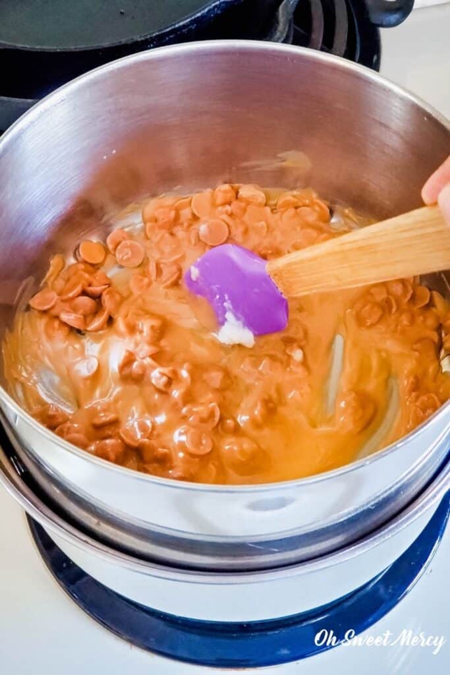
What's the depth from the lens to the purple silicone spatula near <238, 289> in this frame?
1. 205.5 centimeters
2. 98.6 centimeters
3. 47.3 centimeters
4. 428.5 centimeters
3. 47.3 centimeters
